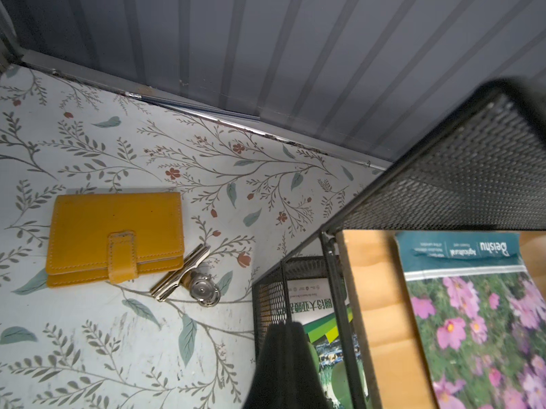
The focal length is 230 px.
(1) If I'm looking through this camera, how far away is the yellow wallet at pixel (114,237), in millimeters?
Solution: 216mm
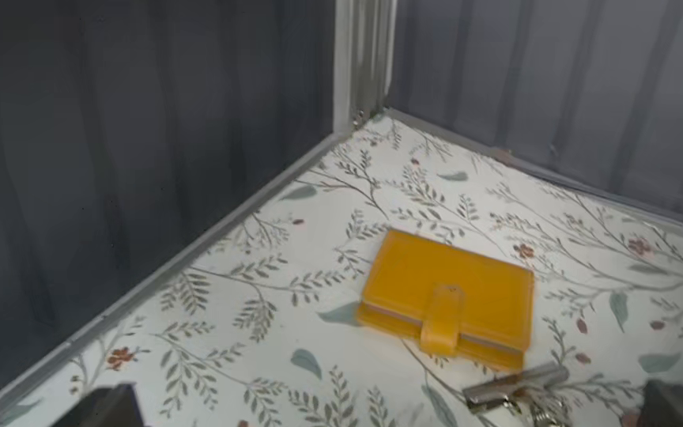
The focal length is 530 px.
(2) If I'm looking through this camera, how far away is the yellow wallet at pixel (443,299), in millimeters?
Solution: 343mm
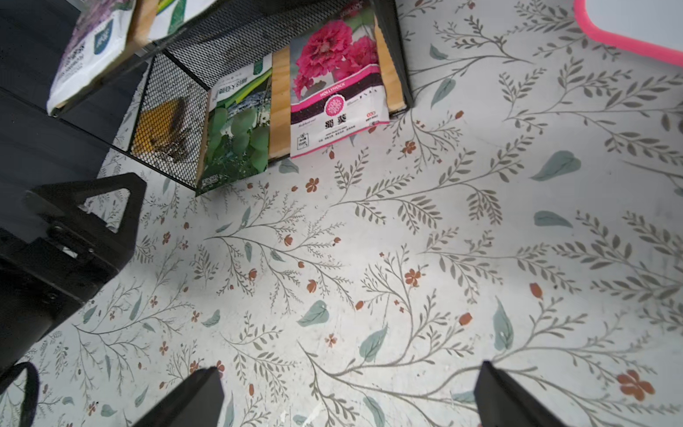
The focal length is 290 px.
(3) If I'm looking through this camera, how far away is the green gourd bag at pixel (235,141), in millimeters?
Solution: 390mm
